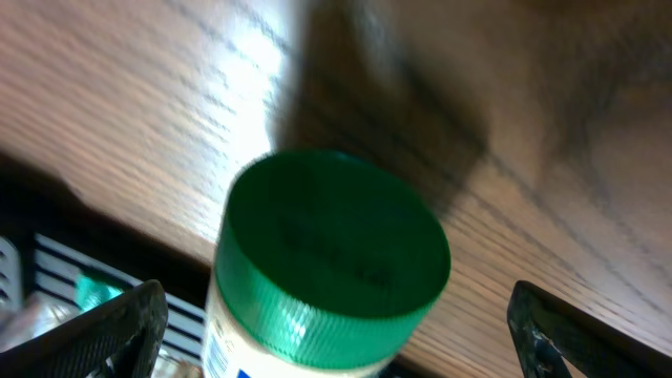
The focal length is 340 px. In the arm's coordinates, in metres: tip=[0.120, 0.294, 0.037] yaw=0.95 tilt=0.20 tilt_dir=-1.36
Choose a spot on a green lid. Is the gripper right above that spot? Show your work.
Green lid: at (332, 264)
Going straight down, the gripper lands at: (332, 312)
Gap right in the picture ≈ 0.000 m
Gap up in the picture ≈ 0.019 m
Picture right, in the arm's axes = (cos(yaw), sin(yaw)) = (cos(0.95), sin(0.95)) = (0.582, 0.813)
Picture up, in the arm's axes = (-sin(yaw), cos(yaw)) = (-0.813, 0.582)
Move = gap right × picture right + gap up × picture up = 0.000 × (0.582, 0.813) + 0.019 × (-0.813, 0.582) = (-0.015, 0.011) m
Goal = tip + move = (0.120, 0.294) + (-0.015, 0.011) = (0.105, 0.305) m
Distance to move = √((-0.015)² + 0.011²) = 0.019 m
Lined up (within 0.02 m)? 0.019 < 0.02, so yes
